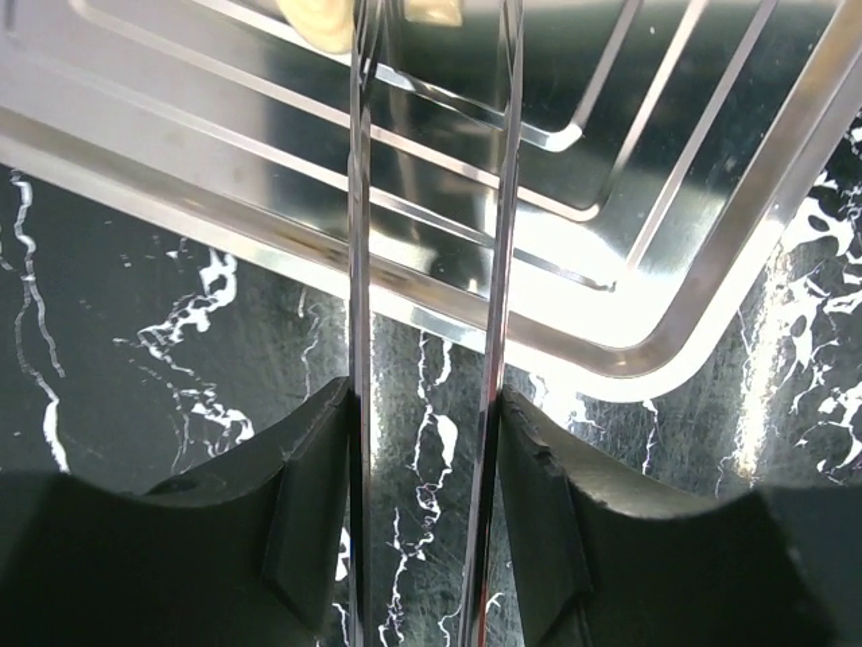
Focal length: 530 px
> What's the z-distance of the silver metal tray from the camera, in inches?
7.9 inches.
